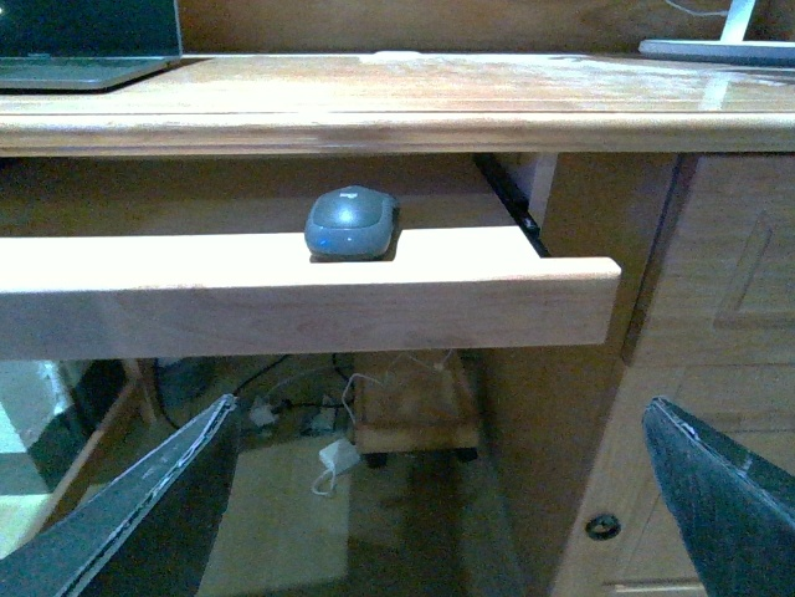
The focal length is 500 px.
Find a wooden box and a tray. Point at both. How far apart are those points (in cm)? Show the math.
Wooden box: at (410, 411), depth ≈ 96.9 cm
Tray: at (309, 299), depth ≈ 24.8 cm
Gap in the image plane ≈ 22.2 cm
Depth gap = 96.9 − 24.8 = 72.1 cm
Total distance = √(gap in the image plane² + depth gap²) = √(22.2² + 72.1²) = 75.4 cm
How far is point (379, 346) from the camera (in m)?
0.266
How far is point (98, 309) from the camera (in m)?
0.242
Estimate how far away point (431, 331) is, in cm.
26.2
